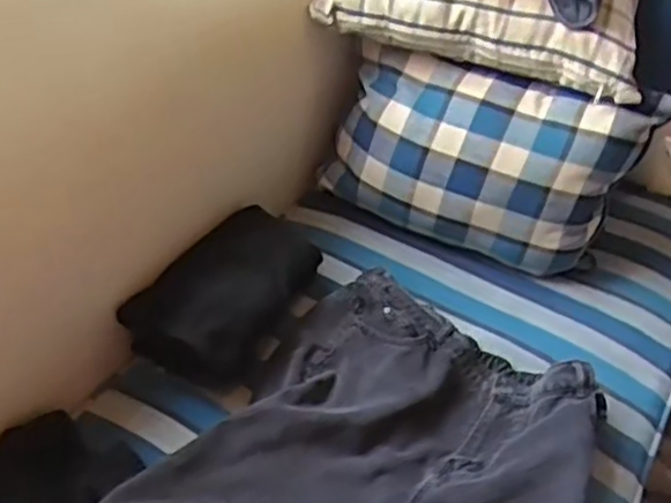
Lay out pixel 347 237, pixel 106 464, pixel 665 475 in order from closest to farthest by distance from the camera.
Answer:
1. pixel 106 464
2. pixel 347 237
3. pixel 665 475

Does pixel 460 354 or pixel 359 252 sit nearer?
pixel 460 354

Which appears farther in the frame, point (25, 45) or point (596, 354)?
point (596, 354)

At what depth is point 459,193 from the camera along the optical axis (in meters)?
1.102

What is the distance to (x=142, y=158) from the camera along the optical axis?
1.049 m

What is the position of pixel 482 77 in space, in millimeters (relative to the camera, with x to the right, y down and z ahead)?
(204, -242, 1064)

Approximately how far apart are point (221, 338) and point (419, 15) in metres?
0.497

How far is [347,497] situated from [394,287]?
0.308 m

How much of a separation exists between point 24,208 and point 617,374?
2.696 ft

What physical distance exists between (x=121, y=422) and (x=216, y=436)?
5.72 inches

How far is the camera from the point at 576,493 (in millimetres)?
890

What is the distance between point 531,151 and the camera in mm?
1054

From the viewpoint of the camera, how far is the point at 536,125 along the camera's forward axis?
104.0cm

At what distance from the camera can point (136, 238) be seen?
3.519 ft

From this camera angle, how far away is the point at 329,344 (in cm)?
104.6

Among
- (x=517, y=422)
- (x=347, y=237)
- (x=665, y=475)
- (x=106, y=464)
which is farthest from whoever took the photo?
(x=665, y=475)

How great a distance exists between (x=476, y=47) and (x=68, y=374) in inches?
27.90

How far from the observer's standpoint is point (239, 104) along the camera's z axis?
110.6 centimetres

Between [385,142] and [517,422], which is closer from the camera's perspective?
[517,422]

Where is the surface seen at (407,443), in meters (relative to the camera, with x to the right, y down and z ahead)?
(0.090, 0.240, 0.956)

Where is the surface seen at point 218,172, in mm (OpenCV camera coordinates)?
(-171, -116, 1122)

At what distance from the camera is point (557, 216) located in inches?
42.44

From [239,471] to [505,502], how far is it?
0.313 meters
